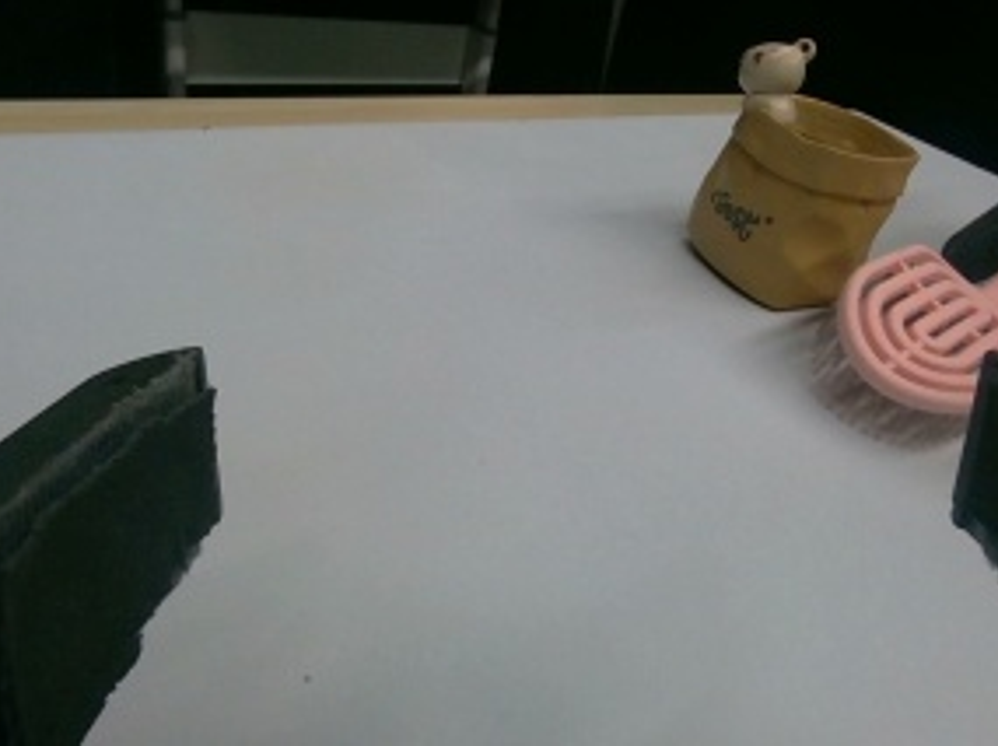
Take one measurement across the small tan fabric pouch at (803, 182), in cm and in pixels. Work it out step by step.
True span ≈ 7.5 cm
Endpoints: (727, 145), (884, 223)
Apparent span = √((884 − 727)² + (223 − 145)²) = 175 px
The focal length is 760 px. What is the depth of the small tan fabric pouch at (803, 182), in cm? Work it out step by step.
Distance = focal length × true span ÷ apparent span = 760 × 7.5 ÷ 175 = 32.6 cm
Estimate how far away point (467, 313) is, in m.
0.289
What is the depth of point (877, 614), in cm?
20.7
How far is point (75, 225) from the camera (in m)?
0.284
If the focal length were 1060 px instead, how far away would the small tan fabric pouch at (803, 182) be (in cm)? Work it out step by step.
Distance = focal length × true span ÷ apparent span = 1060 × 7.5 ÷ 175 = 45.4 cm
